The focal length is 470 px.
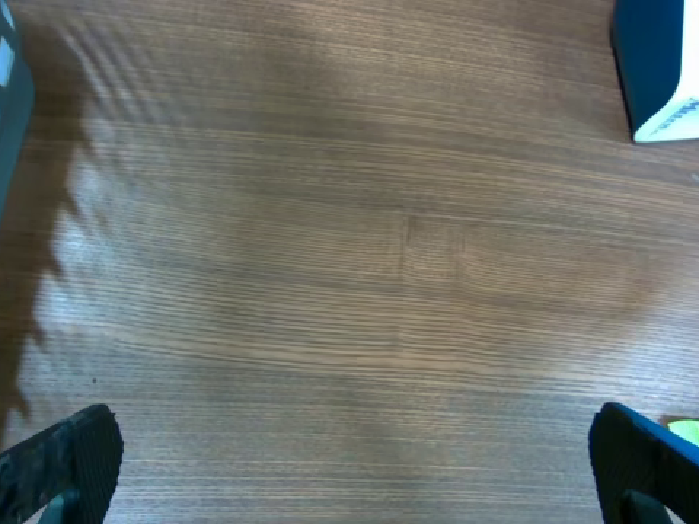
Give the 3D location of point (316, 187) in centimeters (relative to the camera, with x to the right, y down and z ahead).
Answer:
(-2.0, -4.6, 29.2)

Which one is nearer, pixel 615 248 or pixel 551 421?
pixel 551 421

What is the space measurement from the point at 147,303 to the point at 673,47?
0.34 m

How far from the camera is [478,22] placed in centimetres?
32.8

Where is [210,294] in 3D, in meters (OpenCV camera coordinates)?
(-0.080, 0.019, 0.273)

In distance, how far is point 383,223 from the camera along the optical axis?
0.965 feet

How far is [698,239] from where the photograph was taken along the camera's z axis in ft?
1.06

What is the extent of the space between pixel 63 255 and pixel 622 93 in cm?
38.2

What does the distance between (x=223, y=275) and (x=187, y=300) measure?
0.080 feet

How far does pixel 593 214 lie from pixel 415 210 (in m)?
0.12

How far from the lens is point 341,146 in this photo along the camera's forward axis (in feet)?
0.98

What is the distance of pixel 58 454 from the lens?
0.08 metres

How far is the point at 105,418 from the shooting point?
0.09 m

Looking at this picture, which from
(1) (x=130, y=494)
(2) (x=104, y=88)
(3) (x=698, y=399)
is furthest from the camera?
(3) (x=698, y=399)

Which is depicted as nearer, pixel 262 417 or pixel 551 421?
pixel 262 417

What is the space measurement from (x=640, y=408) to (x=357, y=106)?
0.27 m

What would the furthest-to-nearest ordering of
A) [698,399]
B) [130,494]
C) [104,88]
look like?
1. [698,399]
2. [104,88]
3. [130,494]

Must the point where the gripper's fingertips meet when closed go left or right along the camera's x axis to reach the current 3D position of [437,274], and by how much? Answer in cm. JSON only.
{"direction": "right", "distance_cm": 5.4}

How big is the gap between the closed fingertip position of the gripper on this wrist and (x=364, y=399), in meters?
0.19

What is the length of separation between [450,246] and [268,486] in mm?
176

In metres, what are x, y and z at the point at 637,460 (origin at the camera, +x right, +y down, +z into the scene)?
(0.049, 0.034, 0.078)

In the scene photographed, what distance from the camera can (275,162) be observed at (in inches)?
11.46

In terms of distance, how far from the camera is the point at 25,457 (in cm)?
7.1

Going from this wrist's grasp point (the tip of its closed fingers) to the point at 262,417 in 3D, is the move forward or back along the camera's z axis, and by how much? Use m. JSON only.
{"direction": "forward", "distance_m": 0.171}

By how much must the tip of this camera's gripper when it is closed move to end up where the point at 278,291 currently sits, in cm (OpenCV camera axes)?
(-4.2, -1.6, 18.3)

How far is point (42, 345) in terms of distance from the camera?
256 mm

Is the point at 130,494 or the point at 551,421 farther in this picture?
the point at 551,421
